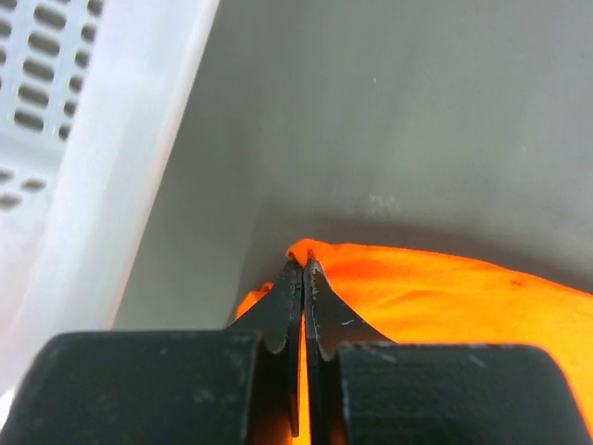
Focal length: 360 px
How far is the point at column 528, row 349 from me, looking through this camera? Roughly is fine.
33 millimeters
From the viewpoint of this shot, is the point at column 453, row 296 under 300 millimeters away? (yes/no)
Yes
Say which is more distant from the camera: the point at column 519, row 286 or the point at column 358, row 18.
The point at column 519, row 286
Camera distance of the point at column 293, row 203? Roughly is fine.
168 millimeters
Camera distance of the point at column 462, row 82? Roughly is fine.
166 millimeters
